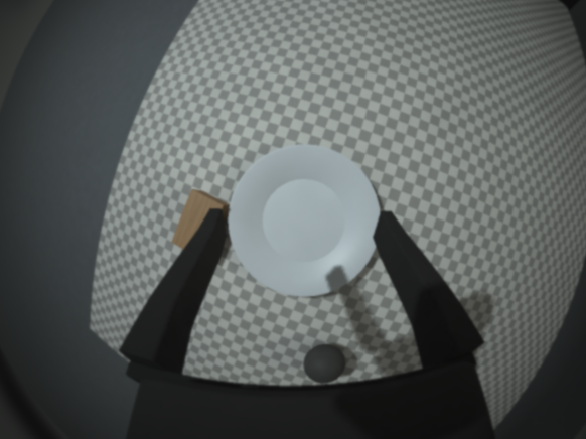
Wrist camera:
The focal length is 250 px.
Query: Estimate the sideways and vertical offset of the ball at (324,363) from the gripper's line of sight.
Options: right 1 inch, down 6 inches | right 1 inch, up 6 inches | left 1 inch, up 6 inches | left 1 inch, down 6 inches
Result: right 1 inch, down 6 inches
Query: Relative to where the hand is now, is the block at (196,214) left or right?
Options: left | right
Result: left
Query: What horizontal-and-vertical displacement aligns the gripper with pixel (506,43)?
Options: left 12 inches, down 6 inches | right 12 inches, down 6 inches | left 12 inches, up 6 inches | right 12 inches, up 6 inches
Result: right 12 inches, up 6 inches
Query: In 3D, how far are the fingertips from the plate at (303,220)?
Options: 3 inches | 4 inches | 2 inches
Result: 4 inches
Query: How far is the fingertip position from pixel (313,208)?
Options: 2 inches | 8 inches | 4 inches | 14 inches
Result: 4 inches
